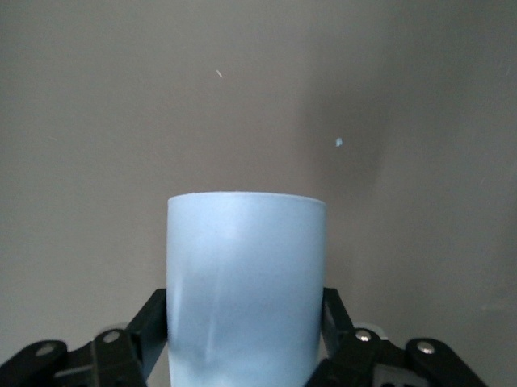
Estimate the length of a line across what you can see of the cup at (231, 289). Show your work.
Actual span ≈ 6.4 cm
Endpoints: (167, 289), (322, 289)
Span in the image = 322 - 167 = 155 px
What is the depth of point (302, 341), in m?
0.120
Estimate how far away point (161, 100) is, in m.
0.353
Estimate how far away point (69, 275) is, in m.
0.384
